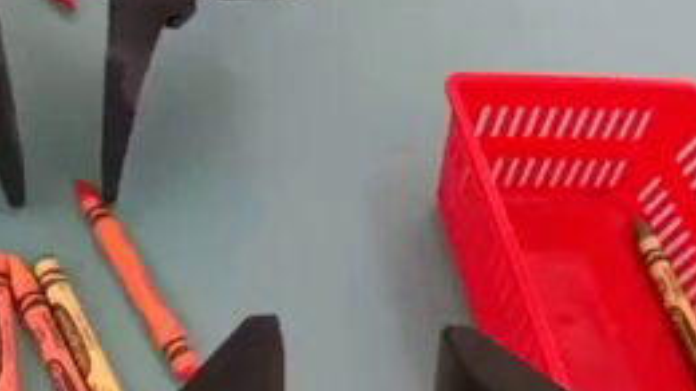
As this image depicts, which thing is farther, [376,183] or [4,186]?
[376,183]

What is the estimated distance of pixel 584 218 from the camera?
370mm

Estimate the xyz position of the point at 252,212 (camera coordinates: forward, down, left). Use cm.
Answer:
(33.0, 0.7, 3.7)

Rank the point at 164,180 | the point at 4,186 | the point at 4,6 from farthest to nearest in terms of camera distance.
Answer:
the point at 4,6, the point at 164,180, the point at 4,186

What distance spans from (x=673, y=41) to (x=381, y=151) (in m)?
0.200

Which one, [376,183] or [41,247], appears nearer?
[41,247]

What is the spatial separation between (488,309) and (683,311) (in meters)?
0.088

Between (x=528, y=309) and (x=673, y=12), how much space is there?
0.964 ft

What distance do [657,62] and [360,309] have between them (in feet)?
0.777

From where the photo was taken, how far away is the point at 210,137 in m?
0.349

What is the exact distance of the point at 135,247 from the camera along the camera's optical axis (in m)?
0.307

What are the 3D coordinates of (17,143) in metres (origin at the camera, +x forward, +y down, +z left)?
(0.300, -0.019, 0.118)

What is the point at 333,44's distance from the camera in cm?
40.6

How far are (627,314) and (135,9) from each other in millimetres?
217

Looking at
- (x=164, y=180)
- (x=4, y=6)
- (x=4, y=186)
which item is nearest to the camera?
(x=4, y=186)

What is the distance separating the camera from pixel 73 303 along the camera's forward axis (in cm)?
28.0

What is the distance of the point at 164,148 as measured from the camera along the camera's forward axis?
13.40 inches

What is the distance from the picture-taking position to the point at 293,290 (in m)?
0.312

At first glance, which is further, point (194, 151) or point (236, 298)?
point (194, 151)

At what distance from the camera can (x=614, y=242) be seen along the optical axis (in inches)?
14.38

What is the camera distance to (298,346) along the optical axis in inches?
11.73

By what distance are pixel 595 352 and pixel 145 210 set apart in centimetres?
17.5

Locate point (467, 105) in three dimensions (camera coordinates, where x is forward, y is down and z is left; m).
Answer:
(0.327, -0.033, -0.043)
